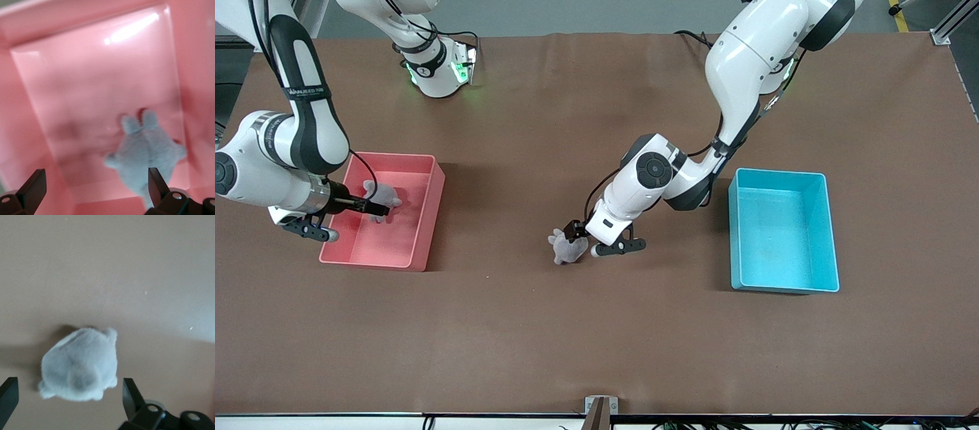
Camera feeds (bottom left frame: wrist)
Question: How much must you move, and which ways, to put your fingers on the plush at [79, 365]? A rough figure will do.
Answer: Right: 1 cm, up: 1 cm, forward: 3 cm

